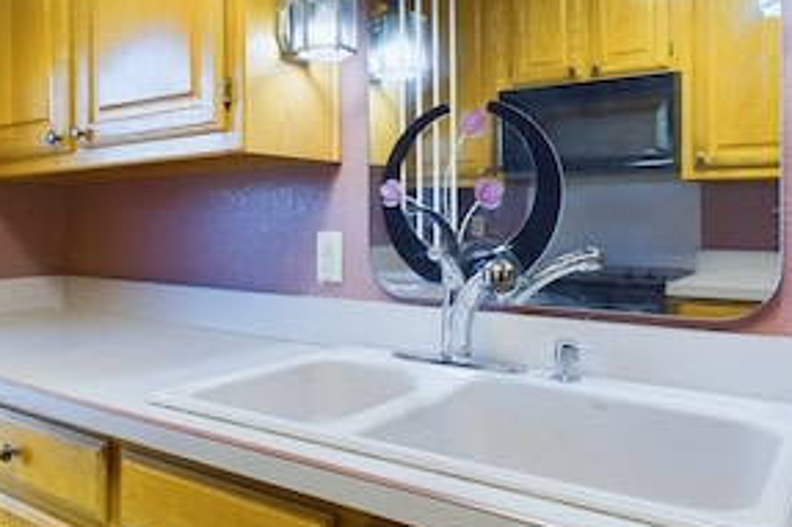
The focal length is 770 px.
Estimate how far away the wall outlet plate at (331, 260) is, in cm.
166.1
